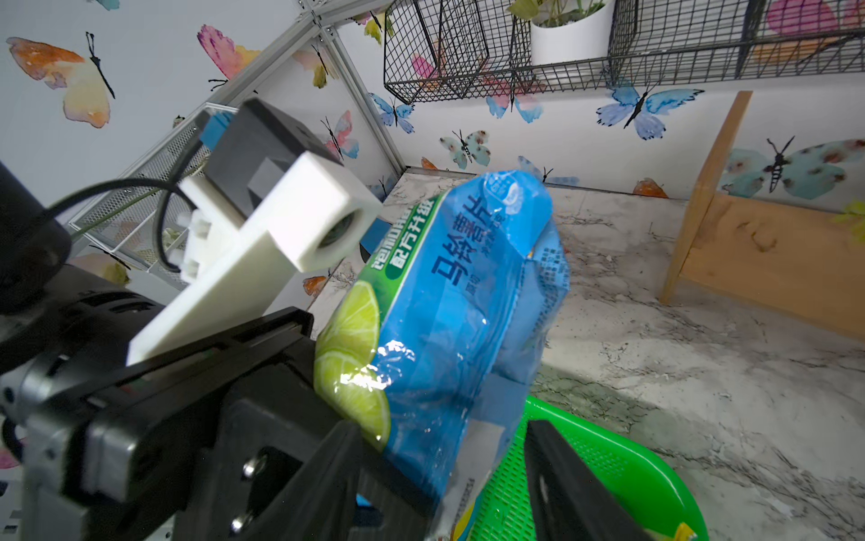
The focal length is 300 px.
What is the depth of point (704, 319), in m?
0.431
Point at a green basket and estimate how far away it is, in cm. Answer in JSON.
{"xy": [644, 483], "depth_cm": 31.4}
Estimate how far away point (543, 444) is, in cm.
8.1
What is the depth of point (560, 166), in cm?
63.9
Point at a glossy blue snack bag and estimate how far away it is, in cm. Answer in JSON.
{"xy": [434, 335], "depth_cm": 10.3}
